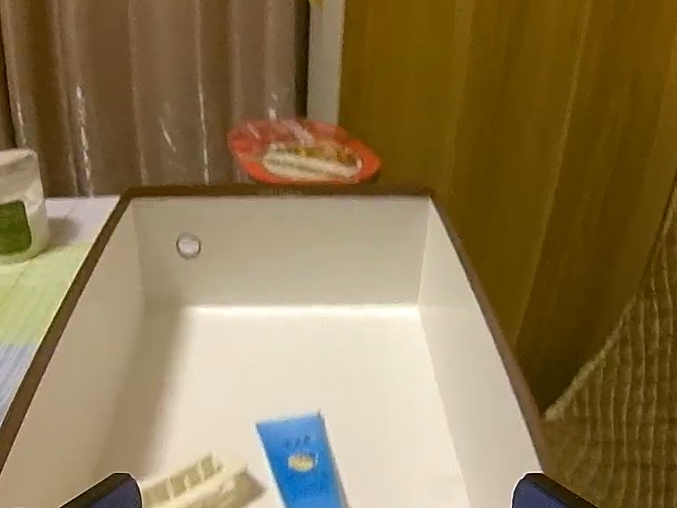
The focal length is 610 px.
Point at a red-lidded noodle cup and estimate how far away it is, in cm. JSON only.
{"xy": [304, 153], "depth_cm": 57.9}
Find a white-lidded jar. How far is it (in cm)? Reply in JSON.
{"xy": [5, 219], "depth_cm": 55.2}
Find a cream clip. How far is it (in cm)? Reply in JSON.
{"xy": [199, 502], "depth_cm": 32.6}
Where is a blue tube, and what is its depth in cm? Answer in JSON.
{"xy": [311, 491], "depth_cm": 34.9}
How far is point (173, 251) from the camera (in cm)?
48.8
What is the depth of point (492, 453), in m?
0.321
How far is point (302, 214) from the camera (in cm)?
47.4
